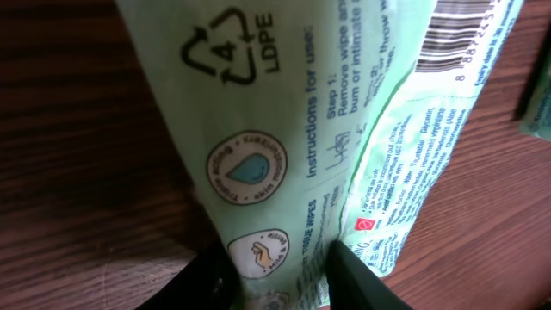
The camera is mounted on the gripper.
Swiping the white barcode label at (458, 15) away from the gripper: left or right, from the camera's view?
right
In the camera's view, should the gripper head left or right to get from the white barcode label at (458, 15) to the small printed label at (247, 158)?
left
